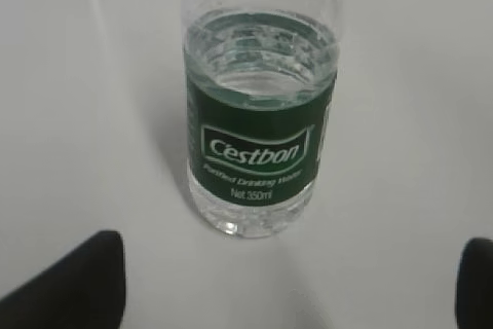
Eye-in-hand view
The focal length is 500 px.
* **TCP correction for the bottle @ <260, 100>:** left 12 mm, up 23 mm
* **fingers to the bottle @ <260, 100> forward along the tool axis:** 62 mm
